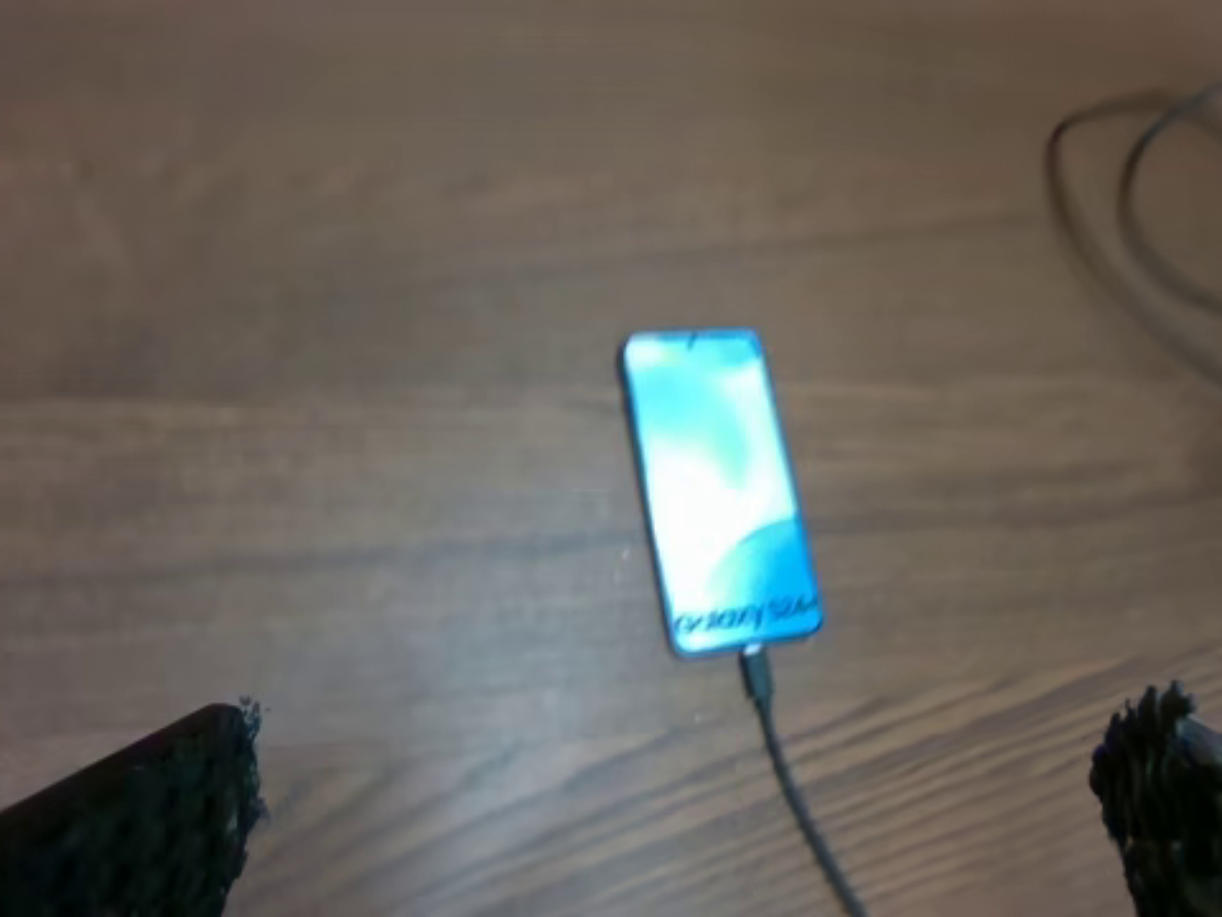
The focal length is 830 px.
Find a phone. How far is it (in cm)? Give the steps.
Pixel: (714, 457)
Edges: (692, 330), (749, 646)
Size in pixels = √((749 − 692)² + (646 − 330)²) = 321 px
Physical size ≈ 16.0 cm
Distance from the camera = focal length × physical size / size in pixels = 830 × 16.0 / 321 = 41.4 cm
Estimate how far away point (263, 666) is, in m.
0.33
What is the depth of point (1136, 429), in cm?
49.9
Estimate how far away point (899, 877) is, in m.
0.37
